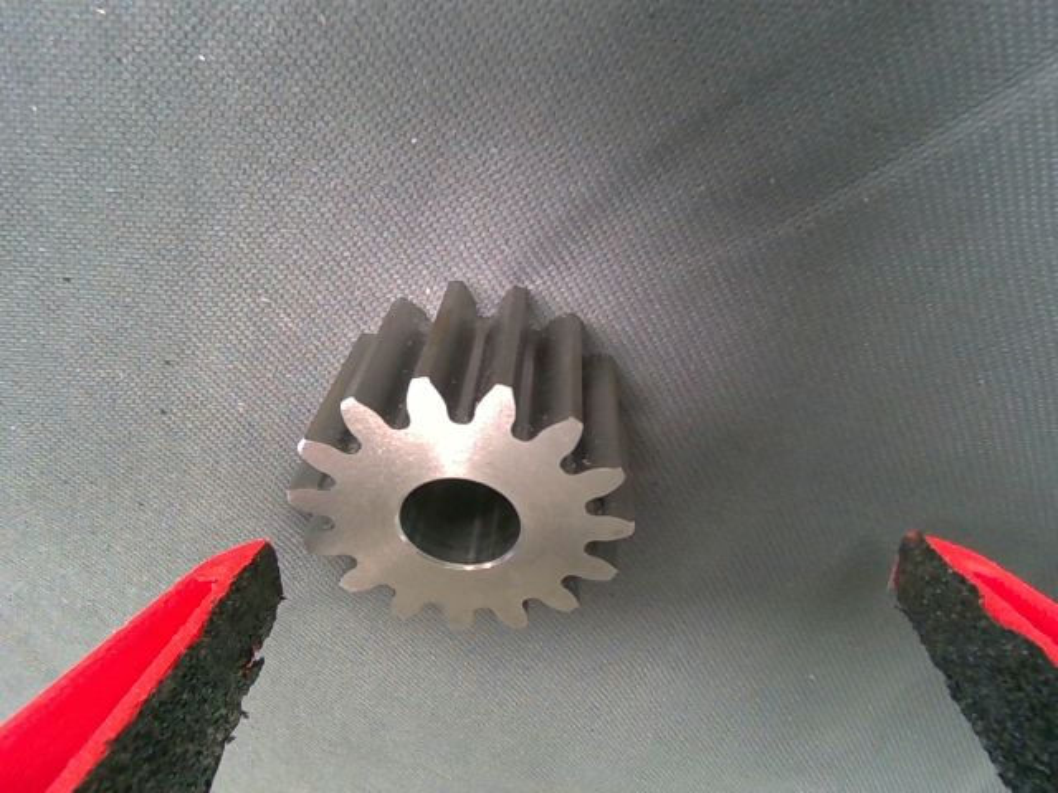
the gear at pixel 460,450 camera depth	0.070 metres
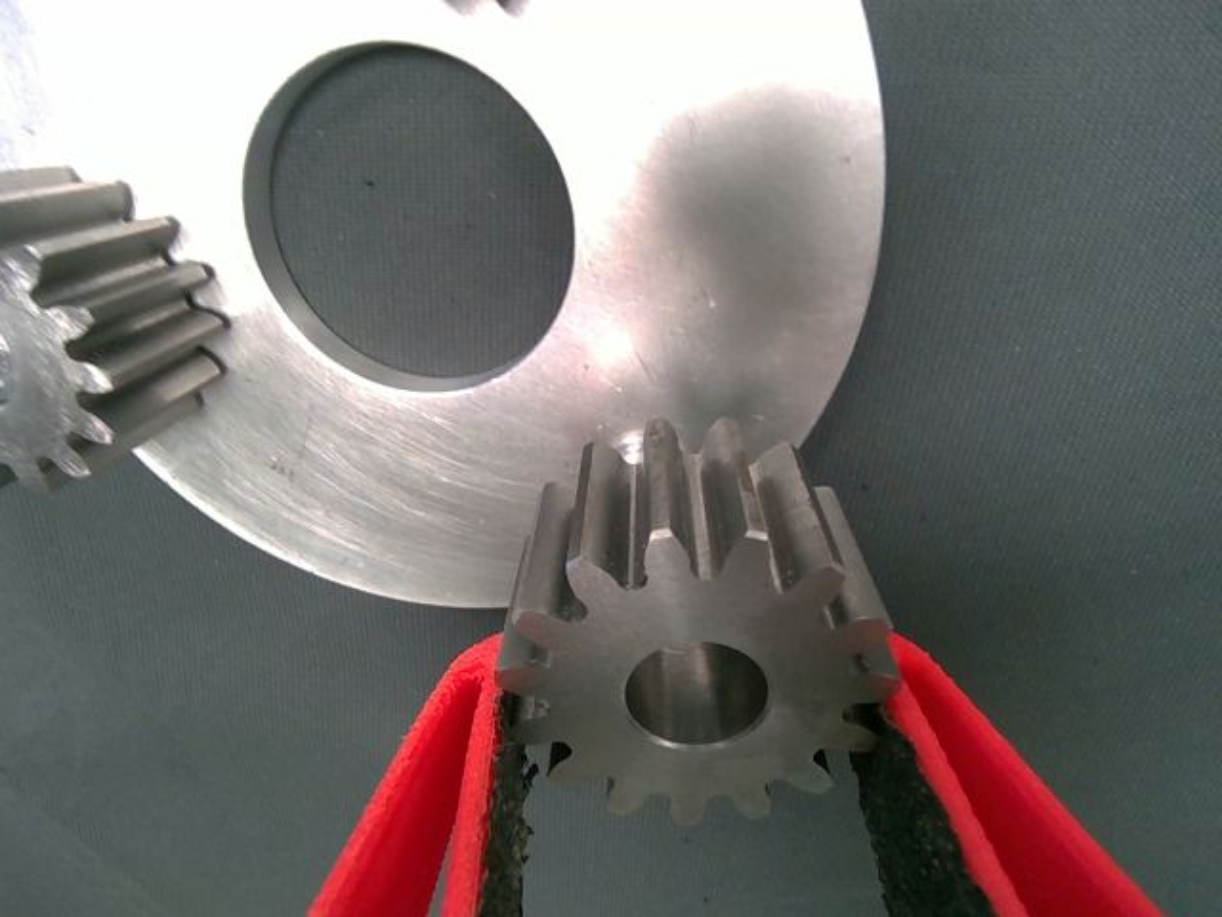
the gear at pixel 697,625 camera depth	0.074 metres
